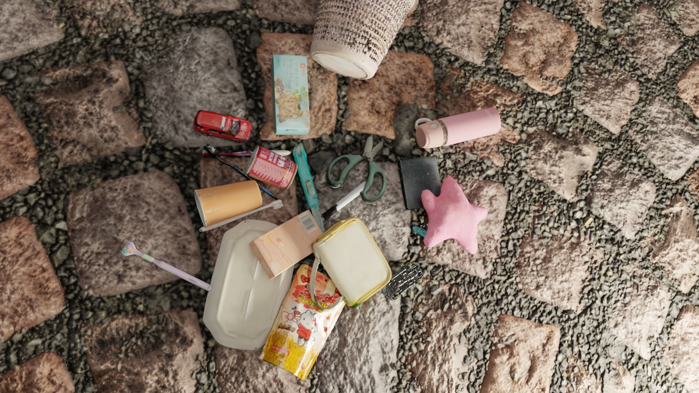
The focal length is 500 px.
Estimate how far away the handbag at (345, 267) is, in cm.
104.2
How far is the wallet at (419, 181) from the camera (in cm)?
116.4
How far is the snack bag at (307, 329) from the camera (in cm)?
102.5
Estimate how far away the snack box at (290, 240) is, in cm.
102.9
